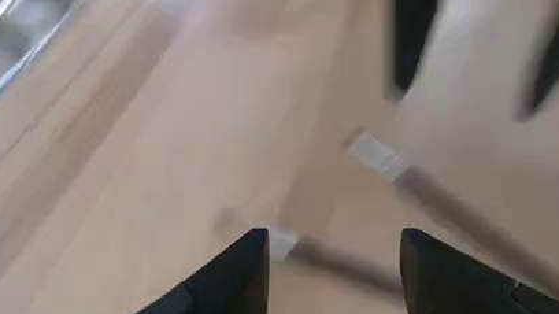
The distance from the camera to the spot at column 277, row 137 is 23.9 cm.
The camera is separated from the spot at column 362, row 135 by 23.4 cm.
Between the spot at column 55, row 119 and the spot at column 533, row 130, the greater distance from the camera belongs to the spot at column 55, row 119.
